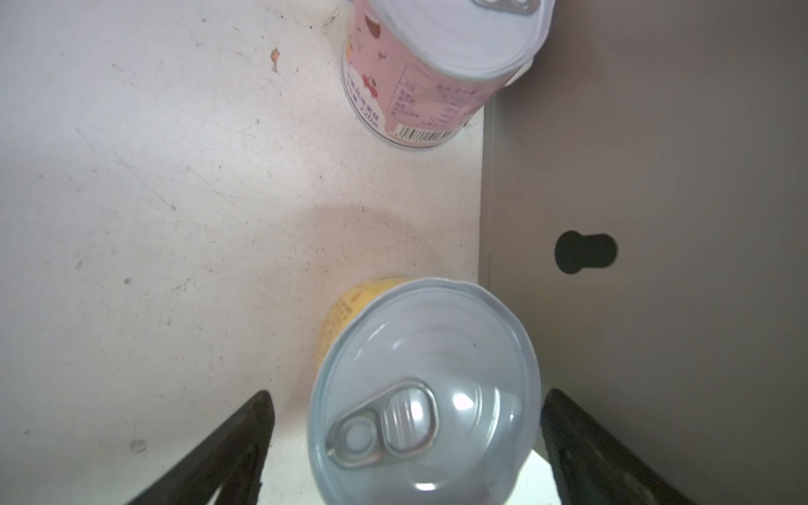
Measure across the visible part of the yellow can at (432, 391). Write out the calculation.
Real size ≈ 7.0 cm
Edge pixels: (312, 391), (540, 391)
Apparent size = 540 − 312 = 228 px
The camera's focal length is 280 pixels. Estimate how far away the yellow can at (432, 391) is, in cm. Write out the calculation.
Distance from the camera = focal length × real size / apparent size = 280 × 7.0 / 228 = 8.6 cm
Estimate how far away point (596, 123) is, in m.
0.099
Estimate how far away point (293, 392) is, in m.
0.130
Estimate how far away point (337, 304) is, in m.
0.131
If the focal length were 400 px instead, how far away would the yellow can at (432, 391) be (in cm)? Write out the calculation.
Distance from the camera = focal length × real size / apparent size = 400 × 7.0 / 228 = 12.3 cm
